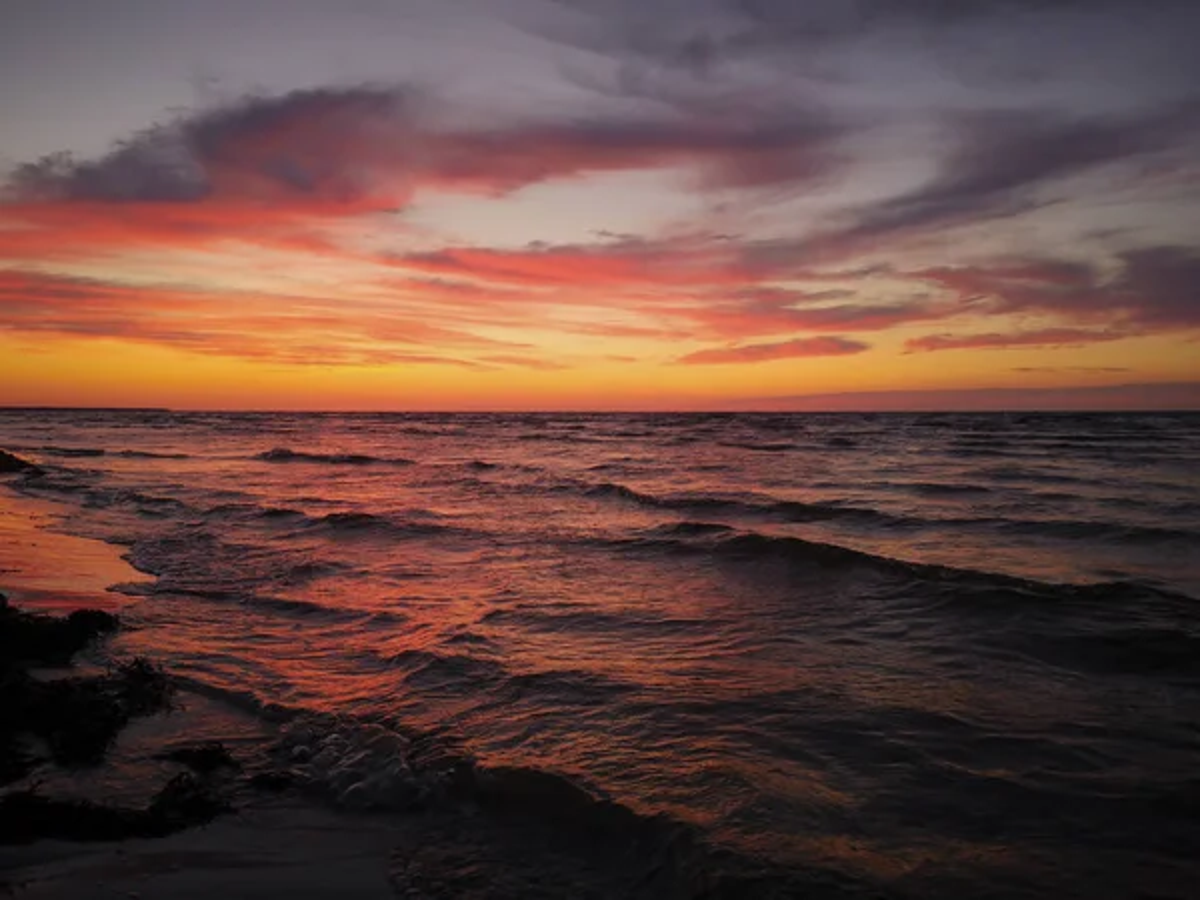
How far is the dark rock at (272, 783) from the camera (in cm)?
528.1
